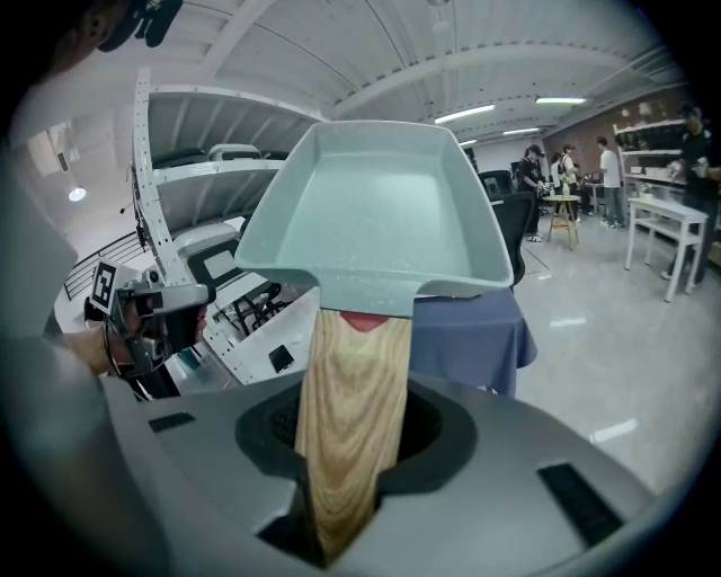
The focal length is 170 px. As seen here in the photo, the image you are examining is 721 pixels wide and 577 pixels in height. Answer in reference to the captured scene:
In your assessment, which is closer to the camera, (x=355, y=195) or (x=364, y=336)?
(x=364, y=336)

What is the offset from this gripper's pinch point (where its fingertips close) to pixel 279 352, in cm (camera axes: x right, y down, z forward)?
(-36.7, 24.8, 58.9)

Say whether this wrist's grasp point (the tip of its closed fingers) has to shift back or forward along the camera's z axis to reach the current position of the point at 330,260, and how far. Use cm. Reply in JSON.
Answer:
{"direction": "forward", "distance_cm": 2.2}

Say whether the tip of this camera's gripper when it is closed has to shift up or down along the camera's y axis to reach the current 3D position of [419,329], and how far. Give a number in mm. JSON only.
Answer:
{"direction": "down", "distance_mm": 102}

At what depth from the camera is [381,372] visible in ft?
0.218

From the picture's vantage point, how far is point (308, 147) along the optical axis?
0.484ft

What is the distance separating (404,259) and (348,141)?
6.10 inches

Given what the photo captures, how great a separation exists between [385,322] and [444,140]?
0.211 meters

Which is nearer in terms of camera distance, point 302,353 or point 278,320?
point 302,353

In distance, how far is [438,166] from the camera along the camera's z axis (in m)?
0.155

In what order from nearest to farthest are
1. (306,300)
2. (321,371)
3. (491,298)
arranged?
(321,371) < (491,298) < (306,300)

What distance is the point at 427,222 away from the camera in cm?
13.4

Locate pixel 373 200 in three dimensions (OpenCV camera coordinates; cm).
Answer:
(1.0, -7.7, 14.3)

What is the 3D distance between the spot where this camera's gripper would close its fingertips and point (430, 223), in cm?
12.7

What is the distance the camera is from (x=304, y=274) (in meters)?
0.095

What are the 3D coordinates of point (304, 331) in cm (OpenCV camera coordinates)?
(-28.6, 22.9, 80.0)

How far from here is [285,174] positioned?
5.04 inches

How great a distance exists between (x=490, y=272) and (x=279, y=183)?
0.181 m

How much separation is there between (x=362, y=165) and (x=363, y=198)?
0.169 ft

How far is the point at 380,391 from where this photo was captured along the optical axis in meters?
0.064

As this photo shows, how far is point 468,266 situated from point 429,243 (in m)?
0.036

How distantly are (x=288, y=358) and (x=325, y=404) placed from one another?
70.2 cm

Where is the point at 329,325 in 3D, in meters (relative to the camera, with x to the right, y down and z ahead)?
(-0.015, 0.018, 0.076)

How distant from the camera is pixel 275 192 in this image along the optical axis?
12.2 cm

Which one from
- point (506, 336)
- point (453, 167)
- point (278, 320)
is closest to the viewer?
point (453, 167)

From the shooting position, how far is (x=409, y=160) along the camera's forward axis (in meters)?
0.159

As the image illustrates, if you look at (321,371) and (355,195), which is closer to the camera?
(321,371)
